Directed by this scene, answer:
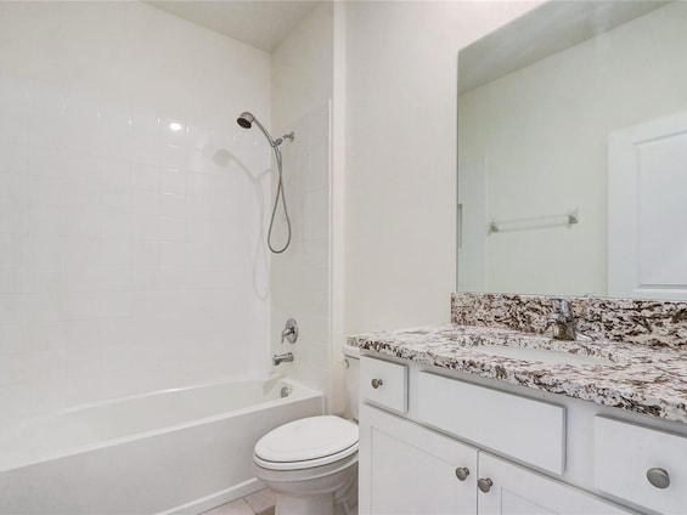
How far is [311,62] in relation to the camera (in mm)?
2202

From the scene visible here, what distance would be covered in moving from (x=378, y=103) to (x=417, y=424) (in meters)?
1.45

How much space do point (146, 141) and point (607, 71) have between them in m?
2.18

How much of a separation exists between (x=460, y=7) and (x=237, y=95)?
156cm

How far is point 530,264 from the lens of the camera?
3.96ft

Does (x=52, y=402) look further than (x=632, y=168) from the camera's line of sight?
Yes

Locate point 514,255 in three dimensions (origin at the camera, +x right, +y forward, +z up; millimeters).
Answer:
(583, 1254, 6)

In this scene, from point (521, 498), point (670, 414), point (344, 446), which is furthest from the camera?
point (344, 446)

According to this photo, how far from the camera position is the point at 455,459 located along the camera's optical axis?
802 mm

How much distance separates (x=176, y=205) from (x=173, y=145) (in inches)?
14.0

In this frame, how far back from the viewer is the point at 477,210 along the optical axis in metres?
1.36

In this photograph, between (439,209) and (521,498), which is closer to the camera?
(521,498)

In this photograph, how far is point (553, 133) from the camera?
1178mm

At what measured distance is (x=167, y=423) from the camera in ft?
6.92

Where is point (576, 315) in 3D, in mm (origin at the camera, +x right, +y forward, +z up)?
(665, 1044, -164)

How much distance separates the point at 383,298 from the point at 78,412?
158 cm

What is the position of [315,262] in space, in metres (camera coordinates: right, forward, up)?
(-0.15, 2.12, -0.03)

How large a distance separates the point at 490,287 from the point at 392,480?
70cm

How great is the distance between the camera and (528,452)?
67 centimetres

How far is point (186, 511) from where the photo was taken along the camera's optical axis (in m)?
1.65

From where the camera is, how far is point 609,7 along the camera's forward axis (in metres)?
1.06

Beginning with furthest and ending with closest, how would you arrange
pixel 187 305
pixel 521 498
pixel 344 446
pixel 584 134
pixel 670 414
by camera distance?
pixel 187 305, pixel 344 446, pixel 584 134, pixel 521 498, pixel 670 414

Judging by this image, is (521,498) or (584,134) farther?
(584,134)
